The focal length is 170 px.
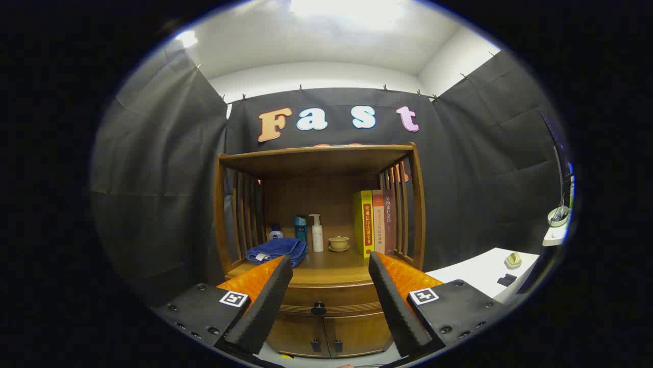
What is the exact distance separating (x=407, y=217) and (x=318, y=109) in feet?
3.904

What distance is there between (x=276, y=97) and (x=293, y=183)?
1.115 metres

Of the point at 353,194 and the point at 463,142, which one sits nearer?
the point at 353,194

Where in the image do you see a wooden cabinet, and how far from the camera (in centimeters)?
[313, 194], 76.8 centimeters

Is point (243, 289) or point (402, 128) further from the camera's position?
point (402, 128)

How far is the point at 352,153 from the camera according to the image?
1.553ft

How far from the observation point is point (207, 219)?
2.752 feet

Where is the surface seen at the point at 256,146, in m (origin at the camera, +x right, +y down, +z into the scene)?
(-0.585, -0.393, 1.177)

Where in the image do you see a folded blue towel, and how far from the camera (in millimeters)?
[276, 249], 512 millimeters

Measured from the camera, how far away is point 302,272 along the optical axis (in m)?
0.455

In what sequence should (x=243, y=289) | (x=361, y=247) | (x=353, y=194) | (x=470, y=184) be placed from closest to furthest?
(x=243, y=289), (x=361, y=247), (x=353, y=194), (x=470, y=184)

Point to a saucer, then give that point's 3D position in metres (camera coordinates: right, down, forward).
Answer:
(338, 250), at (0.033, 0.285, 0.653)

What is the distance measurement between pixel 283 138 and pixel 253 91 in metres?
0.867

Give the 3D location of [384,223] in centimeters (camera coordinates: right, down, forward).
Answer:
(19.6, 13.7, 57.7)

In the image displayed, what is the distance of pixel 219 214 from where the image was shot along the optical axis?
39.4cm

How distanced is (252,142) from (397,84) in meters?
1.654

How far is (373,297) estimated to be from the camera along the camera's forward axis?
0.350 meters

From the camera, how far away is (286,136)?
1.192 metres

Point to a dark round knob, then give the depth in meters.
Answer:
(318, 307), 0.332 meters

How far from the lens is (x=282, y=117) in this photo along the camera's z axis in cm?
122.3

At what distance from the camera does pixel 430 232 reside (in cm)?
108.5

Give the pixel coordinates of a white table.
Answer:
(485,271)
